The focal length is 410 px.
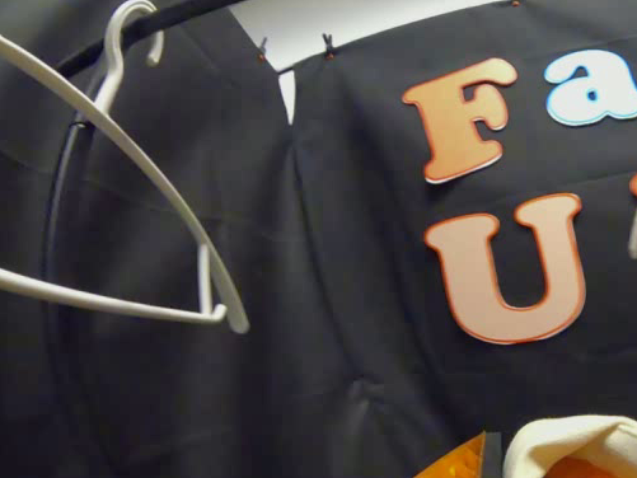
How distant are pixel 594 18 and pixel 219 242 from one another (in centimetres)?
102.8

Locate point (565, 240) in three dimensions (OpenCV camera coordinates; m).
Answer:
(0.463, 0.003, 0.667)

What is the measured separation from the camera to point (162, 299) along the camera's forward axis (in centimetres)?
56.8

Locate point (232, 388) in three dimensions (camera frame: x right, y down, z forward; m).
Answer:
(-0.163, 0.261, 0.622)

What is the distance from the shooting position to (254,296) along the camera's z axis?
763 mm

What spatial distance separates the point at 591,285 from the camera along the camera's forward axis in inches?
24.14

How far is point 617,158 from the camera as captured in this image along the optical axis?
634mm

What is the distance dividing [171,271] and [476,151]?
665 mm

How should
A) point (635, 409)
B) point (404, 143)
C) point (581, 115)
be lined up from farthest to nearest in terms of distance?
1. point (404, 143)
2. point (581, 115)
3. point (635, 409)

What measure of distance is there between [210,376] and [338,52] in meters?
1.02

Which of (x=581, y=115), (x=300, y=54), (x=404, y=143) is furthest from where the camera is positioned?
(x=300, y=54)

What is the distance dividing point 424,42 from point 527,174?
534 mm

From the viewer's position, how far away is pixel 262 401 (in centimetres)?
65.2

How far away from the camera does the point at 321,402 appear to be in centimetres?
73.1

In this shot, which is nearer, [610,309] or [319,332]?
[610,309]

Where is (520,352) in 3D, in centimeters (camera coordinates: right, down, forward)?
(36.8, 25.1, 67.2)

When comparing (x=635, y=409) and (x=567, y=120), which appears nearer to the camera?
(x=635, y=409)

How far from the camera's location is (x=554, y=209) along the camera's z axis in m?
0.69

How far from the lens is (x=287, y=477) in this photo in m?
0.59

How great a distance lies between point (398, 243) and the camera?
905mm

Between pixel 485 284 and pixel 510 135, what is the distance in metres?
0.37

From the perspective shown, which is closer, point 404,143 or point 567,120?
point 567,120

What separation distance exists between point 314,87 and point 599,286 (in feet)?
3.13
